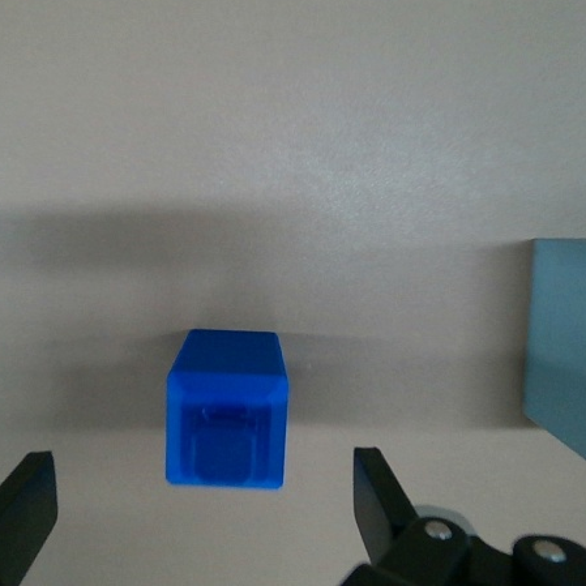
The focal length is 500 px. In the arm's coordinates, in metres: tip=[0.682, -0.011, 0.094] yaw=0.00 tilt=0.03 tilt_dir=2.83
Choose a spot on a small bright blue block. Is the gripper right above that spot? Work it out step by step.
Small bright blue block: at (225, 410)
Where the gripper would land: (215, 416)
Gap right in the picture ≈ 0.003 m
Gap up in the picture ≈ 0.002 m
Picture right, in the arm's axes = (cos(yaw), sin(yaw)) = (cos(0.00), sin(0.00)) = (1.000, 0.000)
Picture up, in the arm's axes = (-sin(yaw), cos(yaw)) = (0.000, 1.000)
Move = gap right × picture right + gap up × picture up = 0.003 × (1.000, 0.000) + 0.002 × (0.000, 1.000) = (0.003, 0.002) m
New position = tip + move = (0.682, -0.011) + (0.003, 0.002) = (0.685, -0.009) m
Distance to move = √(0.003² + 0.002²) = 0.004 m
Lined up (within 0.02 m)? 0.004 < 0.02, so yes
